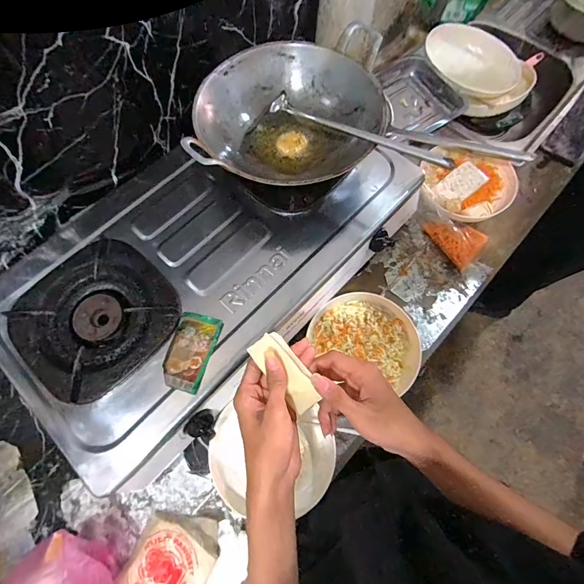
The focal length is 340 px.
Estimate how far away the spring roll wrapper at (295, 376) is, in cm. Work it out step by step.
Endpoints: (260, 338), (313, 406)
Physical size ~ 9.4 cm
Size in pixels = sqrt((313 - 260)**2 + (406 - 338)**2) = 86 px
Depth = focal length * physical size / size in pixels = 340 * 9.4 / 86 = 37.2 cm
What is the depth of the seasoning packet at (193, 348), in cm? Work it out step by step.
Endpoints: (203, 315), (175, 389)
Physical size ~ 11.4 cm
Size in pixels = sqrt((203 - 175)**2 + (389 - 315)**2) = 79 px
Depth = focal length * physical size / size in pixels = 340 * 11.4 / 79 = 49.1 cm
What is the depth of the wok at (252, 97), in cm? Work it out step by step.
Endpoints: (191, 113), (392, 113)
Physical size ~ 32.9 cm
Size in pixels = 392 - 191 = 201 px
Depth = focal length * physical size / size in pixels = 340 * 32.9 / 201 = 55.7 cm
